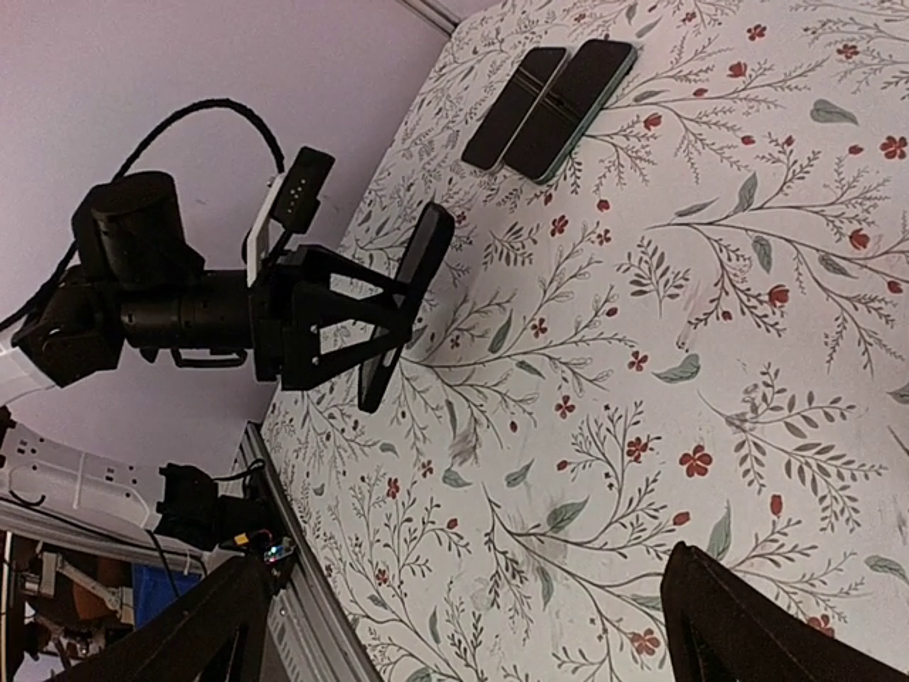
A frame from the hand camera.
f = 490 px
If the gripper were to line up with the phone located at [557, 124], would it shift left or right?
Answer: That's right.
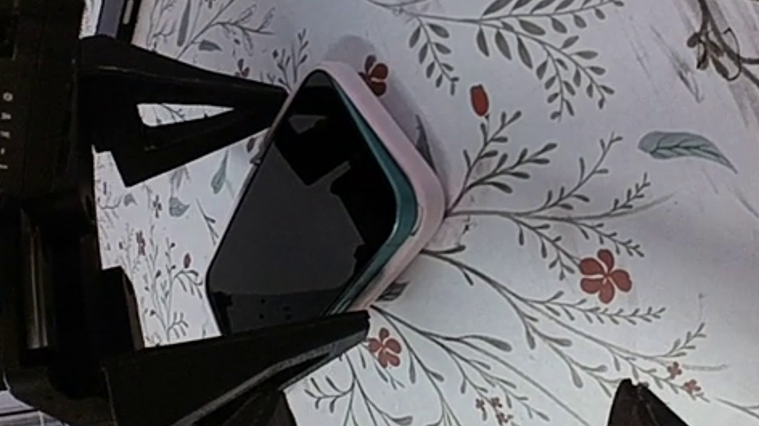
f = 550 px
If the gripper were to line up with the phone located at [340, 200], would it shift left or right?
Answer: That's left.
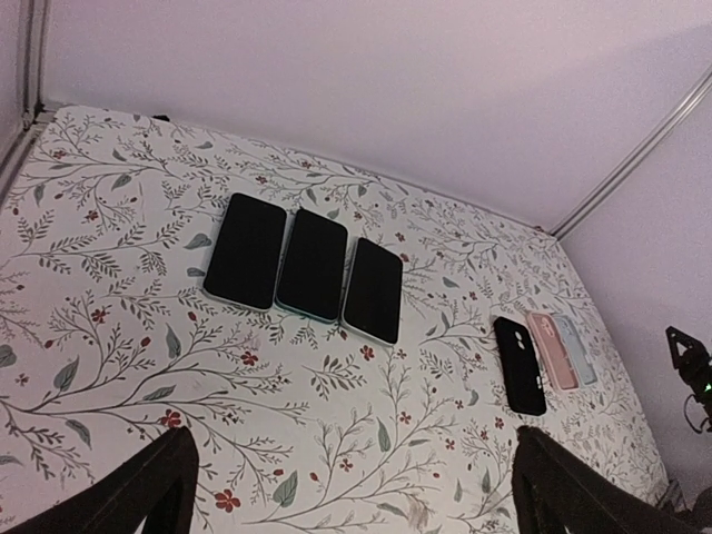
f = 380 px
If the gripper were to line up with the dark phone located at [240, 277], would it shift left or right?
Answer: That's left.
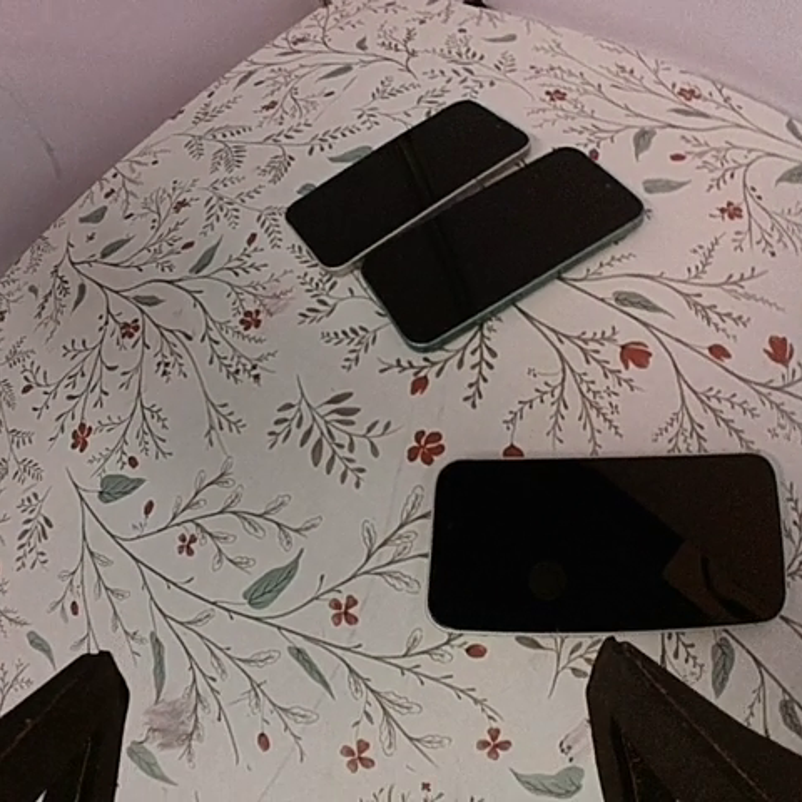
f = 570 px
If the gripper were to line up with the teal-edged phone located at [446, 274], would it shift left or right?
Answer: That's right.
